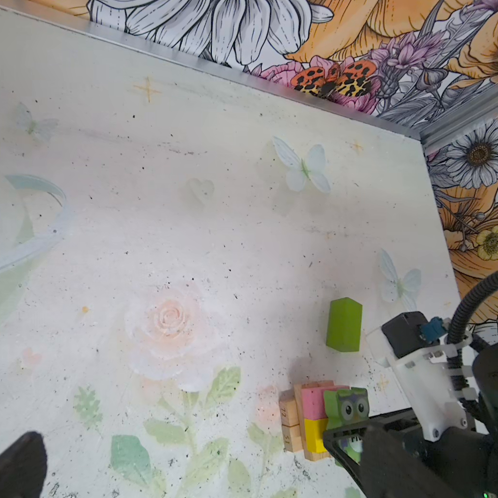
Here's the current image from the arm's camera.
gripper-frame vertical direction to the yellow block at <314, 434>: down
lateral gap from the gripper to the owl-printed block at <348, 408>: right: 15 centimetres
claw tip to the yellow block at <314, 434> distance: 30 centimetres
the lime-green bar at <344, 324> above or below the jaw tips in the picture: above
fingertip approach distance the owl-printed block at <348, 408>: 18 centimetres
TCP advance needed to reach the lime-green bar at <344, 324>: 28 centimetres
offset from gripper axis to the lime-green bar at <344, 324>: right: 18 centimetres, down: 17 centimetres
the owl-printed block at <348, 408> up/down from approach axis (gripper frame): down: 19 centimetres
